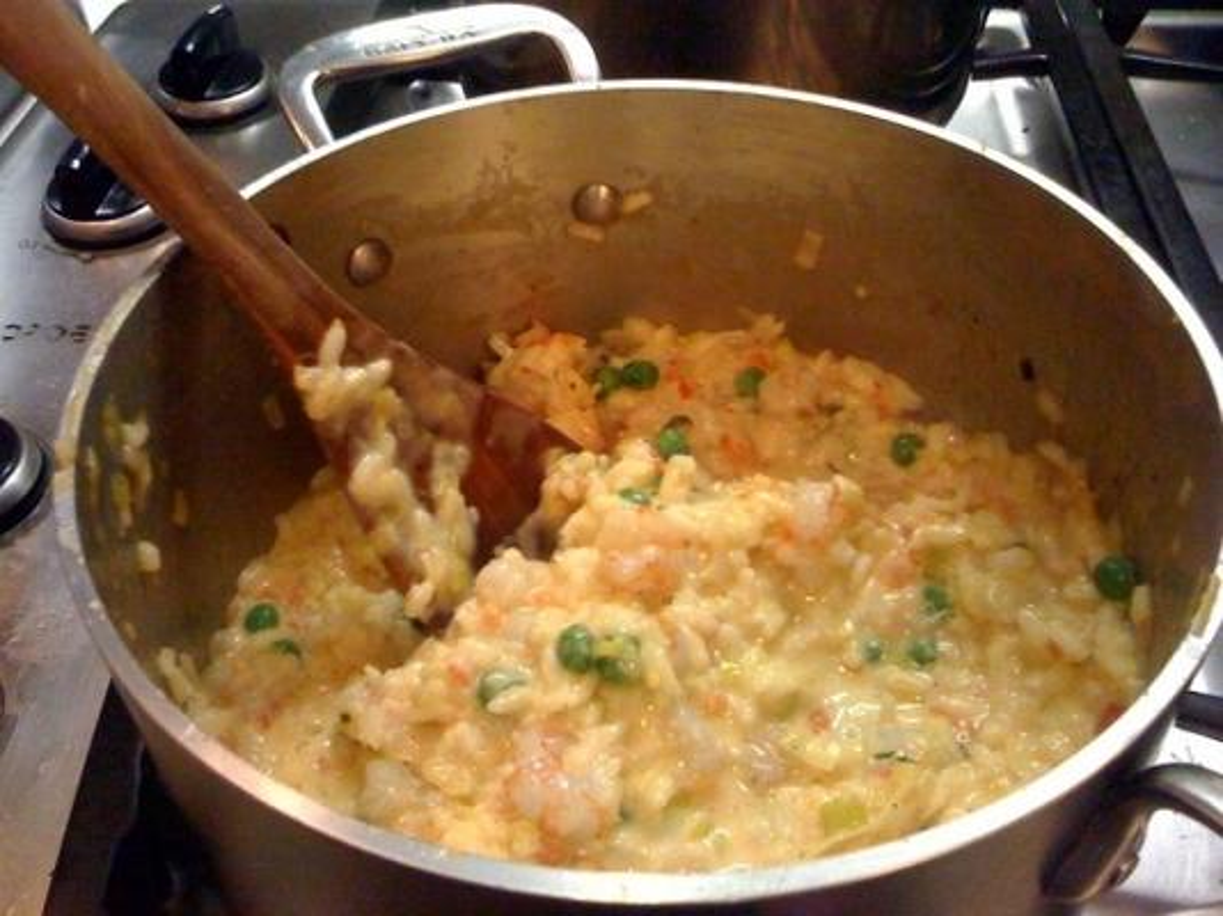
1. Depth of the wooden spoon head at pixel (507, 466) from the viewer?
around 54.8 centimeters
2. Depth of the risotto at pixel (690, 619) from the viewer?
around 50.2 centimeters
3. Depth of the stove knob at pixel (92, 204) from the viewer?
around 60.6 centimeters
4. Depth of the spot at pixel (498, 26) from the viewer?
around 54.2 centimeters
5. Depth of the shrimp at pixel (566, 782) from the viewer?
around 46.5 centimeters
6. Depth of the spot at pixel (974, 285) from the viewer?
around 56.2 centimeters
